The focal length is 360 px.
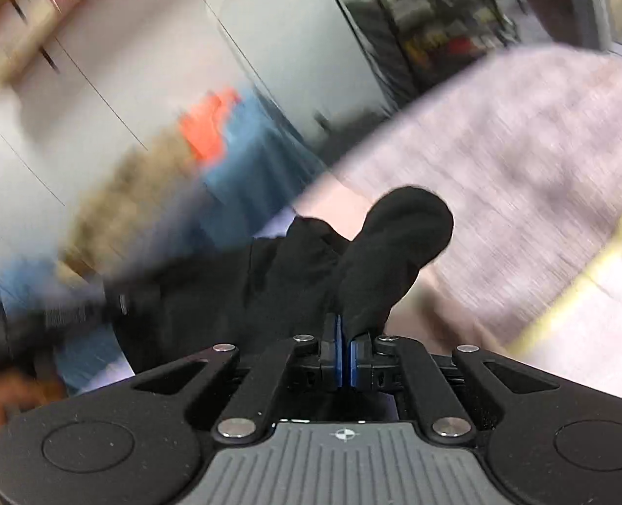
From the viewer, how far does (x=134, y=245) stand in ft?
3.103

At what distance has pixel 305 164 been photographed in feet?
3.298

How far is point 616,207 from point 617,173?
40 millimetres

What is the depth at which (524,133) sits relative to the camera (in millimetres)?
368

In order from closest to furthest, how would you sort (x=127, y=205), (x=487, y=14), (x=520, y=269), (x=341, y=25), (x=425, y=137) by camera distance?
(x=520, y=269) < (x=425, y=137) < (x=487, y=14) < (x=127, y=205) < (x=341, y=25)

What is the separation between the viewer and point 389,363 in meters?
0.094

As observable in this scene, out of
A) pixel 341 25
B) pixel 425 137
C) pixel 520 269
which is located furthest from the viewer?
pixel 341 25

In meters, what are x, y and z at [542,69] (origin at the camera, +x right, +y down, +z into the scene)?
(0.332, -0.265, 0.402)

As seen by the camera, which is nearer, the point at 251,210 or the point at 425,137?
the point at 425,137

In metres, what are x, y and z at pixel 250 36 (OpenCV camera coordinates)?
(-0.236, -0.778, 1.148)

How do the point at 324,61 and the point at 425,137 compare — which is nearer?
the point at 425,137

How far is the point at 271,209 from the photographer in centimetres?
96.4

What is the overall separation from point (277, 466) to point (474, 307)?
33.4 cm

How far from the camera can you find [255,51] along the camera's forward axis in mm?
1189

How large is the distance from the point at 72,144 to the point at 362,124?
1.244m

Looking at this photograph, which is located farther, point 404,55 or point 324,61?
point 324,61

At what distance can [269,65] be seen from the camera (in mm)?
1232

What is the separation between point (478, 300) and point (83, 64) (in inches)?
60.63

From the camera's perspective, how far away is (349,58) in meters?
1.236

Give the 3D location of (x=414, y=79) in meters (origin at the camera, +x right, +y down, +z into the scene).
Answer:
(0.271, -0.459, 0.865)

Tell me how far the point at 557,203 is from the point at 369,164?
0.310 meters

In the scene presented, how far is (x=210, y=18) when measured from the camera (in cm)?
108.7
